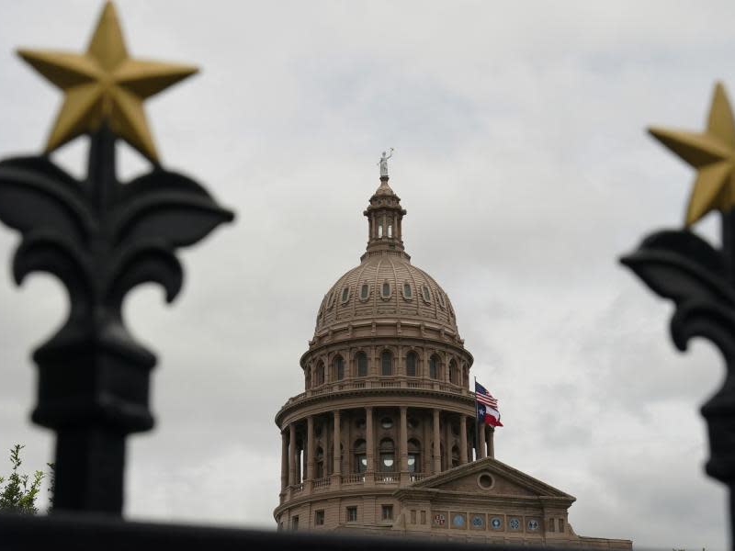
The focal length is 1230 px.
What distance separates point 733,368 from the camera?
542 centimetres

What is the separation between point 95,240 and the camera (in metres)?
4.56

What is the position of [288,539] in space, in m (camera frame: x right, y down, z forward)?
(-0.27, 0.91, 4.24)

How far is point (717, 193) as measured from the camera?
5.37 meters

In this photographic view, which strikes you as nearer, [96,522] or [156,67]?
[96,522]

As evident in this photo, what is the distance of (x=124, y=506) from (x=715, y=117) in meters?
3.09

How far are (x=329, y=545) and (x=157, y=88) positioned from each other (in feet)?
6.16

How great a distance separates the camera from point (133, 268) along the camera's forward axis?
4.63m

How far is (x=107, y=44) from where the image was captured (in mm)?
4809

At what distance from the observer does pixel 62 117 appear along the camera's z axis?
467 centimetres

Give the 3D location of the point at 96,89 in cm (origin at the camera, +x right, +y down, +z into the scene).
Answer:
(-103, -71, 470)

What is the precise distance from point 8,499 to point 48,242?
39617mm

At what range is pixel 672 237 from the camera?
532 cm

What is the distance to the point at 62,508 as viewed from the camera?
4.42 m

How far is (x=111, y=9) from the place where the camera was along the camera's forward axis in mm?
4884

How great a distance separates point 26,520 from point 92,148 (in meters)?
1.56

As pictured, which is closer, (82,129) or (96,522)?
(96,522)

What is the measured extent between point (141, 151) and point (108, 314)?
67cm

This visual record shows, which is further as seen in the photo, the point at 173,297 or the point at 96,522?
the point at 173,297

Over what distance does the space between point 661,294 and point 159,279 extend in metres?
2.16

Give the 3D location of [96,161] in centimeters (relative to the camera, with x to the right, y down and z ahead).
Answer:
(-103, -44, 471)
